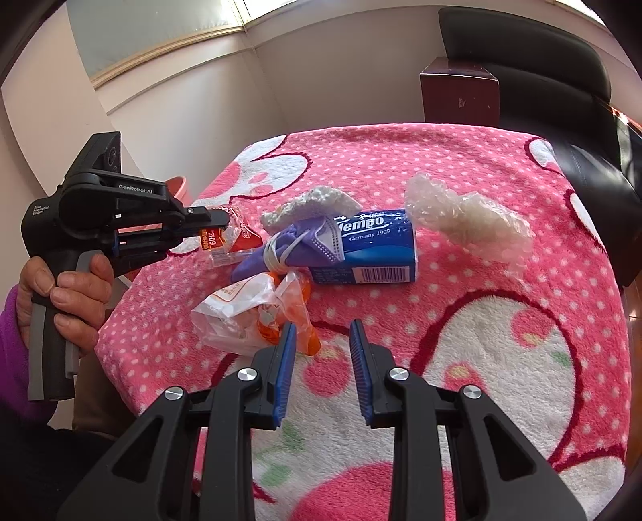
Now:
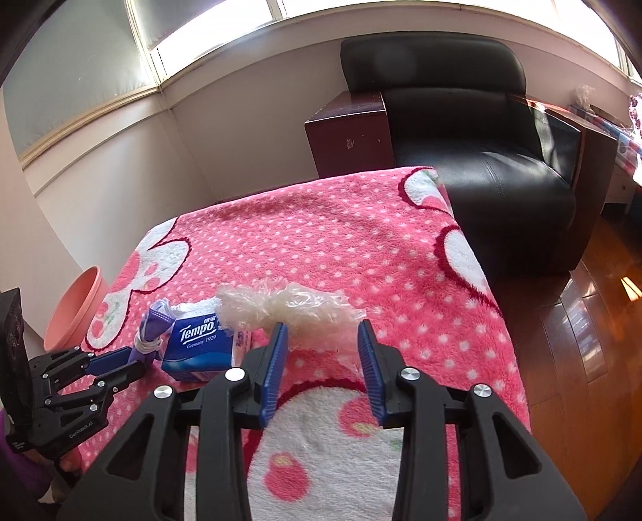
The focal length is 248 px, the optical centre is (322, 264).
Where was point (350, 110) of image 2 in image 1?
[461, 72]
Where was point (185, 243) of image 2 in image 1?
[301, 157]
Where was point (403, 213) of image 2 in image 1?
[532, 169]
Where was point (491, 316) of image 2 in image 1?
[608, 264]
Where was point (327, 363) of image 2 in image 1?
[495, 275]
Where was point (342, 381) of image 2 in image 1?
[510, 293]
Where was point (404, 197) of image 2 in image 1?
[530, 157]
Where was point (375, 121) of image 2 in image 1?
[487, 87]
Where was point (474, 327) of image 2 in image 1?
[599, 269]
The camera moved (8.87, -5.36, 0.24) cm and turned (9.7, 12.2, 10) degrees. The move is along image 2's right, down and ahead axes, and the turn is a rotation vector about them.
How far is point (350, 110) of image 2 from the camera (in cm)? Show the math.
Match in image 1: (461, 72)
Lens distortion: too large to triangulate
Depth by eye ≈ 48.3 cm
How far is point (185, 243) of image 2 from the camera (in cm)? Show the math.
Match in image 1: (301, 157)
Lens distortion: too large to triangulate
Depth by eye ≈ 34.3 cm
